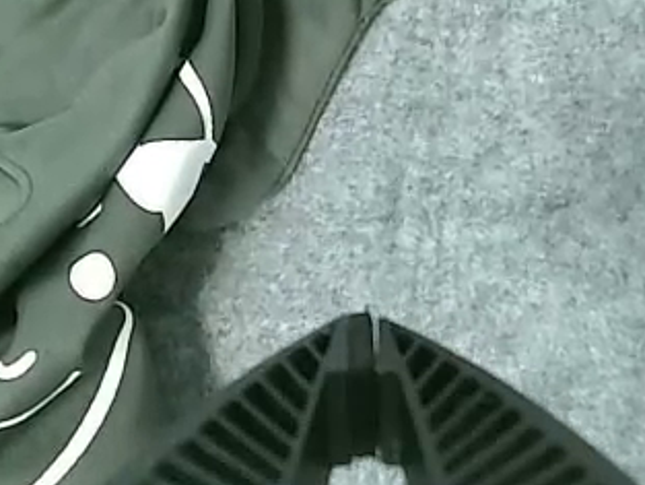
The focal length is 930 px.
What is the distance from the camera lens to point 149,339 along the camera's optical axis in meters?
0.266

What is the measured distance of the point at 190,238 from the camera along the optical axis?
0.264 metres

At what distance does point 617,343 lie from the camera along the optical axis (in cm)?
23.3

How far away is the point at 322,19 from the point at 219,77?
0.034 meters

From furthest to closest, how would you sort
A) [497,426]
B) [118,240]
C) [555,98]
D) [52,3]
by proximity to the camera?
[52,3] > [555,98] > [118,240] > [497,426]

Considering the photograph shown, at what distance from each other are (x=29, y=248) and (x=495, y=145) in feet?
0.381

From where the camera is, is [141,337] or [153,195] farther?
[141,337]

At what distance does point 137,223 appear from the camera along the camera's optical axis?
0.217m

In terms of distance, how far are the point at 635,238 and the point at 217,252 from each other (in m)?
0.113

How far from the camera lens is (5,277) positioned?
21.1cm

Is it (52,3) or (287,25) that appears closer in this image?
(287,25)

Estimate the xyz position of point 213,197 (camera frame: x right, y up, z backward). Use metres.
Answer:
(-0.029, 0.012, -0.255)

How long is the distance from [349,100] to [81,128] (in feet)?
0.227

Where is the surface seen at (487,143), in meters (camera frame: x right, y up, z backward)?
(0.044, 0.026, -0.243)

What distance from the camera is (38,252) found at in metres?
0.214

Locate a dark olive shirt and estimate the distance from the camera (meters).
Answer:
(122,79), 0.228 meters

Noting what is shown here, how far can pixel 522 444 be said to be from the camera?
10.4 centimetres

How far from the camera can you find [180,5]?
0.741 ft
